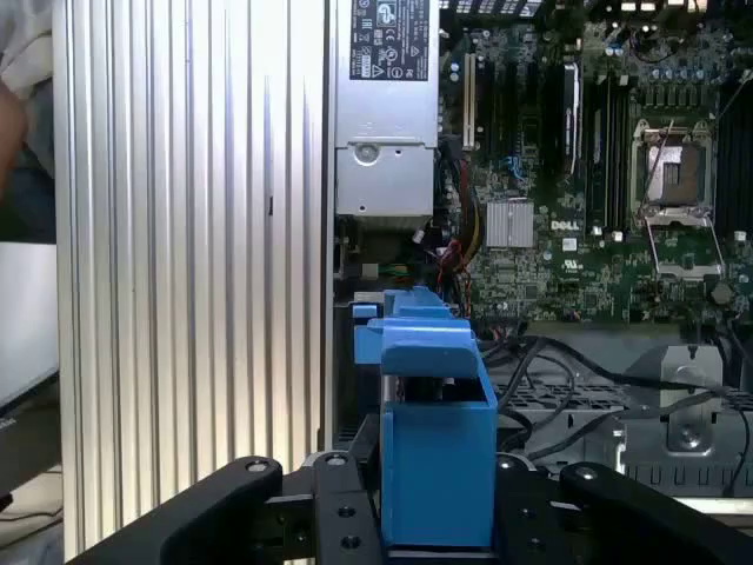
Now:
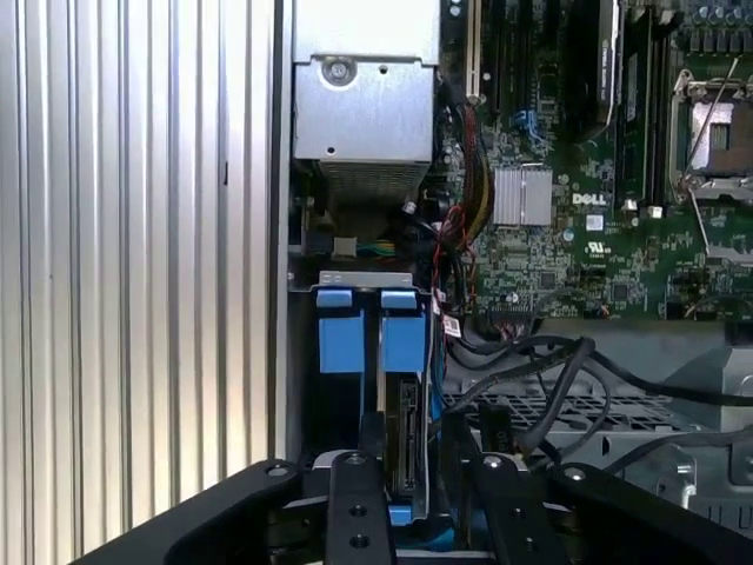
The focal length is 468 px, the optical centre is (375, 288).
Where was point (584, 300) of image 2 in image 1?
[561, 307]
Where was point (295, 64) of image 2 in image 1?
[337, 148]
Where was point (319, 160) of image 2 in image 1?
[353, 214]
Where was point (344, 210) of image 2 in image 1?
[368, 238]
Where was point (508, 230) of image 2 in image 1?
[499, 251]
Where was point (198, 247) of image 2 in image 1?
[249, 267]
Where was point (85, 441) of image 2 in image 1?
[161, 422]
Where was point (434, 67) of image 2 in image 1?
[434, 148]
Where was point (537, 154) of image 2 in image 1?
[521, 190]
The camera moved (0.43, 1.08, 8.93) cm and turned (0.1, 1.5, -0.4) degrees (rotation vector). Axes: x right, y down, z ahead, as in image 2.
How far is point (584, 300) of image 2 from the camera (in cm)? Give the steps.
In image 1: (561, 307)
Lens distortion: small
With the camera's turn undone = (561, 307) rotated by (-0.1, -1.5, 0.4) degrees = (547, 309)
Shift in x = 547 - 584 = -37 px
Pixels from centre = 547 - 375 = 172 px
Depth = (focal length × move right - pixels from centre × move ahead) / shift = (468 × 0.43 - 172 × 8.93) / (-37) = (201.24 - 1535.96) / (-37) = -1334.72 / (-37) = 36.1 cm
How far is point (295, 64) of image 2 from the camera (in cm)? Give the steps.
In image 1: (337, 148)
Lens distortion: small
With the camera's turn undone = (337, 148) rotated by (-0.1, -1.5, 0.4) degrees = (326, 148)
Shift in y = 148 - 64 = 84 px
Pixels from centre = 148 - 288 = -140 px
Depth = (focal length × move down - pixels from centre × move ahead) / shift = (468 × 1.08 - (-140) × 8.93) / 84 = (505.44 - (-1250.2)) / 84 = 1755.64 / 84 = 20.9 cm
